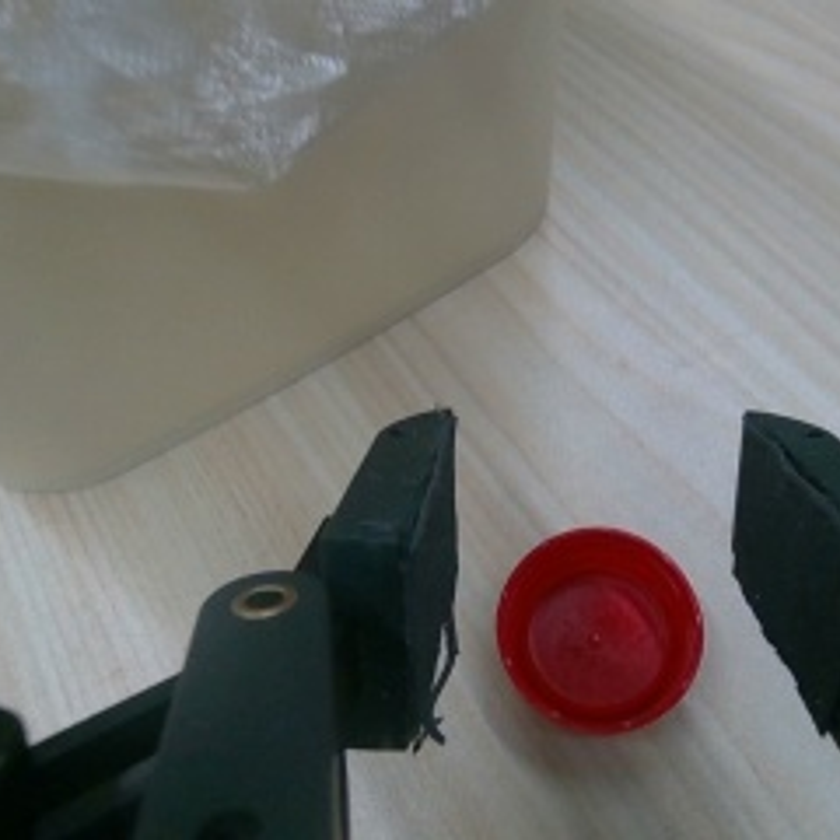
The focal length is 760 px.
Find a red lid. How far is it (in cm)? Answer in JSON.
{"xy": [596, 614], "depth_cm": 13.0}
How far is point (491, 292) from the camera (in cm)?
17.0
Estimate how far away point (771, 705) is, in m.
0.126
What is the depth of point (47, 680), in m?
0.129
